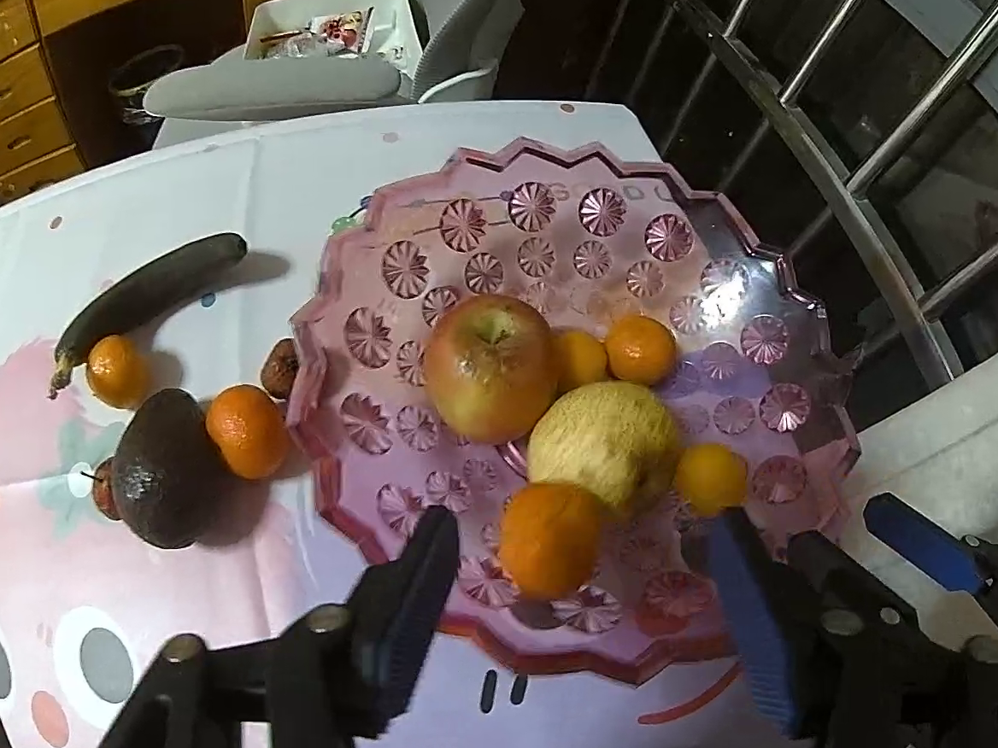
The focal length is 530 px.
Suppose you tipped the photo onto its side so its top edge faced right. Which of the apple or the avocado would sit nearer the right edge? The apple
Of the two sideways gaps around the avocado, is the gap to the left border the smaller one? Yes
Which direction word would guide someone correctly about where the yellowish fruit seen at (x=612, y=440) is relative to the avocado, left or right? Right
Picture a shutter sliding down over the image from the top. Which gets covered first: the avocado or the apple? The apple
